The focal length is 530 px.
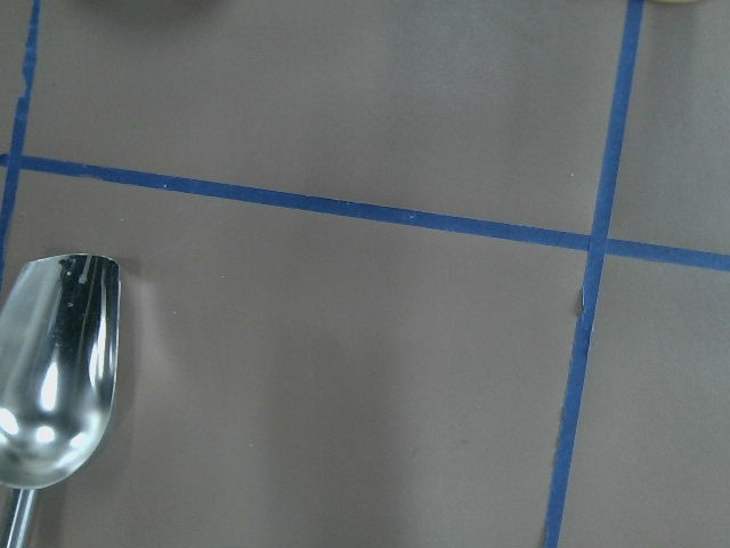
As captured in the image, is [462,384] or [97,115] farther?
[97,115]

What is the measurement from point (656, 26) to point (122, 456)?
0.455 m

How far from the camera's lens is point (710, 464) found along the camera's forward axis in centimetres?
33.0

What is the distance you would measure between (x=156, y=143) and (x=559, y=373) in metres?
0.311

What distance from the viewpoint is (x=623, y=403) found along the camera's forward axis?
33.5 centimetres

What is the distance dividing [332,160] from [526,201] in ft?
0.427

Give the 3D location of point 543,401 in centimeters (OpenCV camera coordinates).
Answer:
(11.4, 8.3, 34.0)

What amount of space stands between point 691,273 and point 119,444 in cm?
39.7

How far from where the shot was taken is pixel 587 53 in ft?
1.110

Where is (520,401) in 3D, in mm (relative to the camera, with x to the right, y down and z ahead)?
(100, 83, 341)

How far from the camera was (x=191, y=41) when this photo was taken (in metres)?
0.362

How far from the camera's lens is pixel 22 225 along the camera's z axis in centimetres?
37.3

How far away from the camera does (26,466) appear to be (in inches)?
12.94

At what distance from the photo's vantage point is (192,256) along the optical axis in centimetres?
36.2

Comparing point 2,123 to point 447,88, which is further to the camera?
point 2,123

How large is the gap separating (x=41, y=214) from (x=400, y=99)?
26.4cm

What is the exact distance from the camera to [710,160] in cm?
33.1

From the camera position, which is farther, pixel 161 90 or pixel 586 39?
pixel 161 90

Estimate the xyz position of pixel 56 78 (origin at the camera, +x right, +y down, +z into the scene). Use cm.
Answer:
(-21.9, -13.7, 37.1)

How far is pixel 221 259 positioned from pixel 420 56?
0.190 meters

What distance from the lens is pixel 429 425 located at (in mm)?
346
